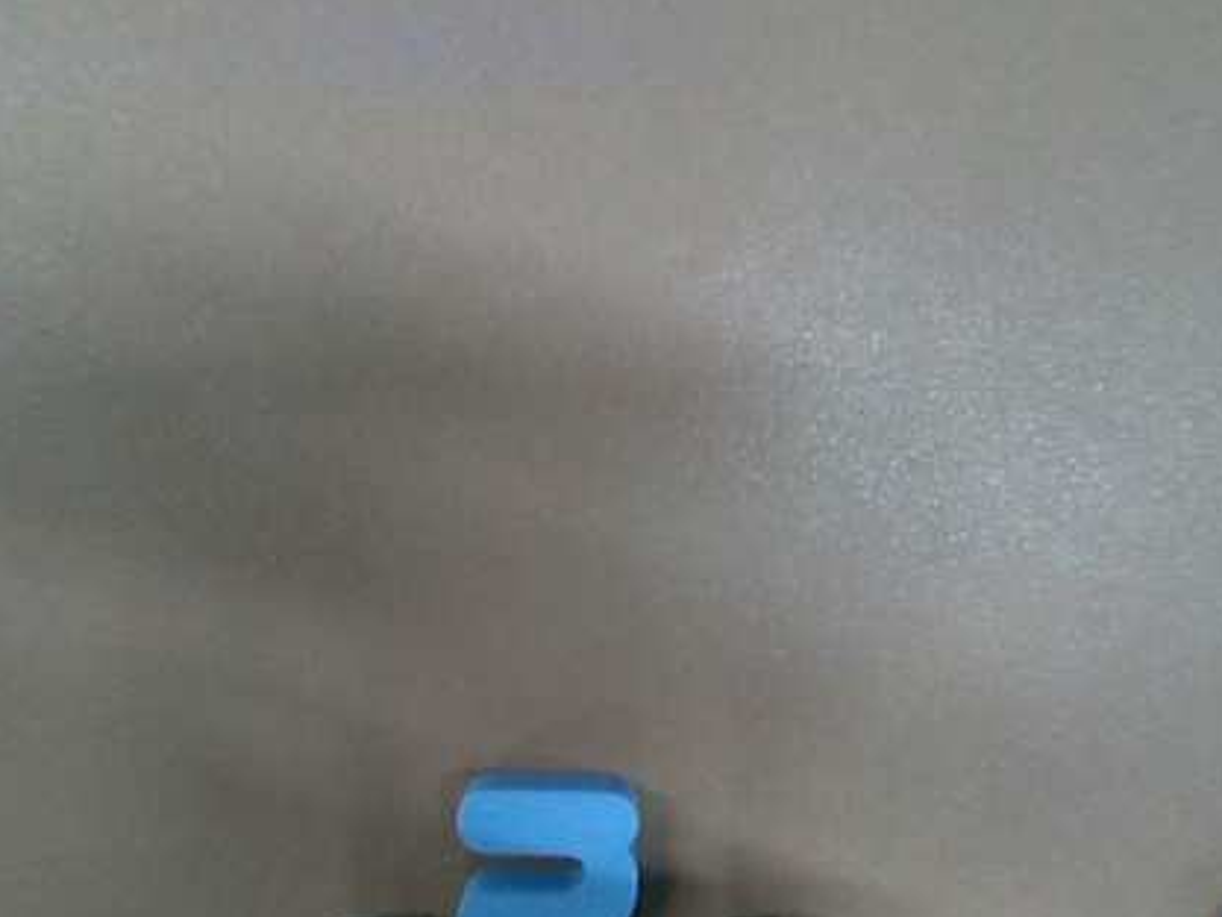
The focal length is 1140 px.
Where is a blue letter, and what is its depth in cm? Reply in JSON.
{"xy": [550, 909], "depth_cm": 15.2}
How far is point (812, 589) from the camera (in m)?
0.15
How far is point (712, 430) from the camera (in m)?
0.15
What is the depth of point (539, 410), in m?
0.15
